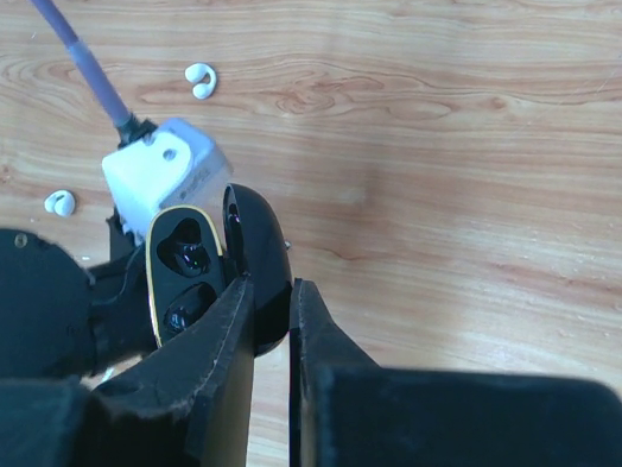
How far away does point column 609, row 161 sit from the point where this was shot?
34 centimetres.
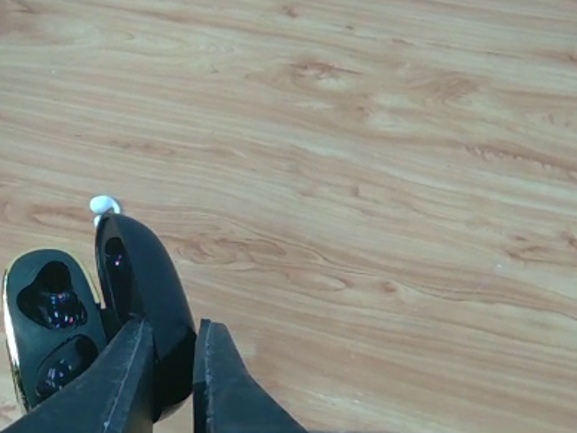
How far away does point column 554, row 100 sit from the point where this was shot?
57 centimetres.
